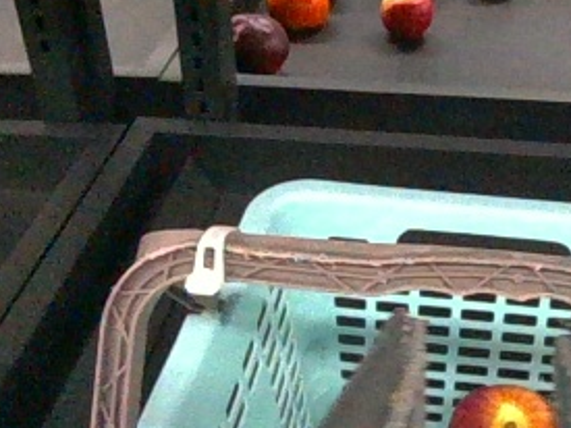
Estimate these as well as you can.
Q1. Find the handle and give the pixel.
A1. (x=515, y=269)

